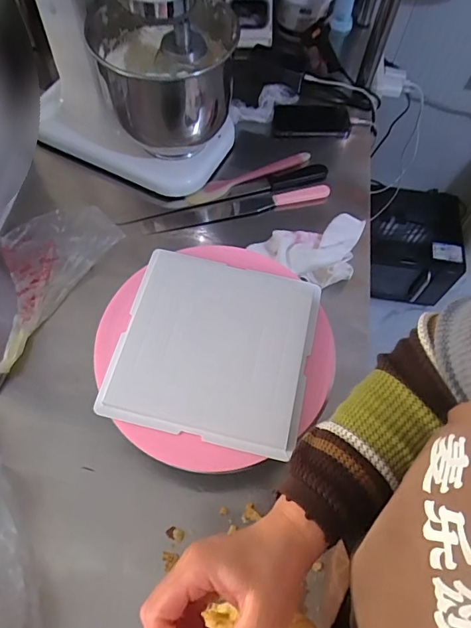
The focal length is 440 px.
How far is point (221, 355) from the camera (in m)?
0.533
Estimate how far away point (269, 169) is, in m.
0.821
